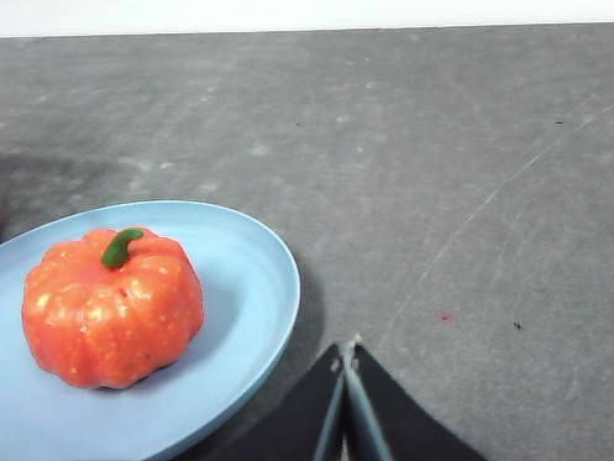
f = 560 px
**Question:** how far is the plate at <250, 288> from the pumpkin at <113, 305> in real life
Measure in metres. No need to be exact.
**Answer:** 0.09m

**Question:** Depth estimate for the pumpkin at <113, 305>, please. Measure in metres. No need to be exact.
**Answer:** 0.24m

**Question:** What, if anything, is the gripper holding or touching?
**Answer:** Nothing visible

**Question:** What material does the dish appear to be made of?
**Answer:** It appears to be made of smooth plastic.

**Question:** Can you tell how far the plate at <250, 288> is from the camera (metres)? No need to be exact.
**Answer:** 0.32m

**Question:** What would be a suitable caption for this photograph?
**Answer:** Orange pumpkin on a blue plate

